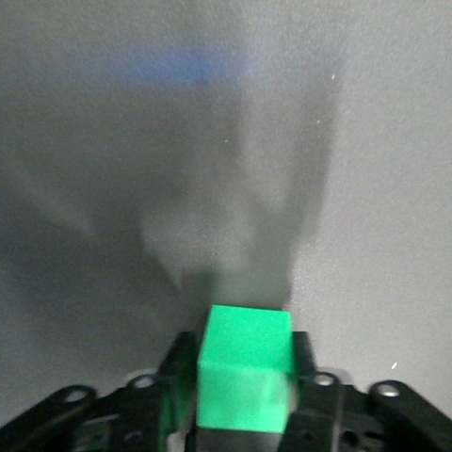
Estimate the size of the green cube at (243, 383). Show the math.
Real size ≈ 4.7 cm
Edge pixels: (240, 429), (249, 308)
Apparent size = √((249 - 240)² + (429 - 308)²) = 121 px
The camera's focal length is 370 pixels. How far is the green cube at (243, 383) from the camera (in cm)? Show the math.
Depth = focal length · real size / apparent size = 370 · 4.7 / 121 = 14.4 cm
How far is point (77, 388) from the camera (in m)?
0.111
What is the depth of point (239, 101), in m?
0.125
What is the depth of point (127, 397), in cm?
11.0
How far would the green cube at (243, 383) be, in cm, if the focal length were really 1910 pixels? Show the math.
Depth = focal length · real size / apparent size = 1910 · 4.7 / 121 = 74.2 cm
